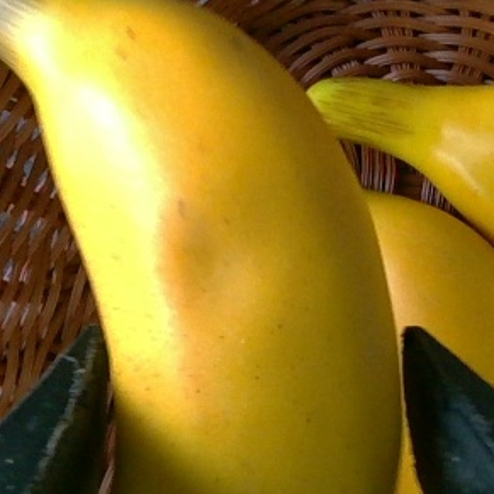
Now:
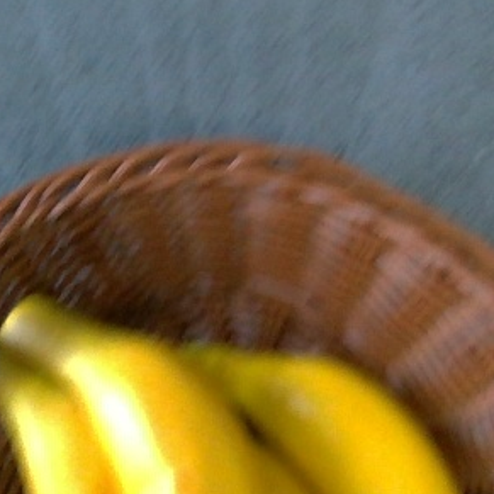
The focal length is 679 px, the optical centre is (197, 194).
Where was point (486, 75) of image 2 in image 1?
out of view
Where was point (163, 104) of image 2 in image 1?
out of view
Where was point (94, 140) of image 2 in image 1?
out of view
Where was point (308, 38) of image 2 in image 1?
out of view
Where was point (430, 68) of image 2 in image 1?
out of view
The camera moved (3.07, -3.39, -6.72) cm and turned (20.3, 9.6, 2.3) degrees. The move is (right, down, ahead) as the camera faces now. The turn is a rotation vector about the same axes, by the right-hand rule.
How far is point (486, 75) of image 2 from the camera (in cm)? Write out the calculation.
In image 1: out of view, so can't triangulate
Depth ≈ 32.9 cm
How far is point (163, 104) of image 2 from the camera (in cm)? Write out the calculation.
In image 1: out of view, so can't triangulate
Depth ≈ 32.1 cm
